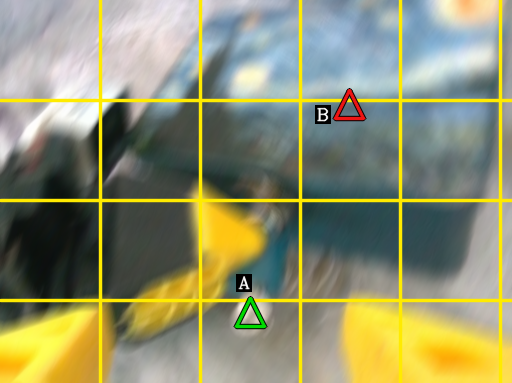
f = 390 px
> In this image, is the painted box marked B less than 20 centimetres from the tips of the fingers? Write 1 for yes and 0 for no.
1
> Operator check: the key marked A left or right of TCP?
Right
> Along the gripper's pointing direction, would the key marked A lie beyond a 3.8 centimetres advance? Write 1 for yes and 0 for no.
1
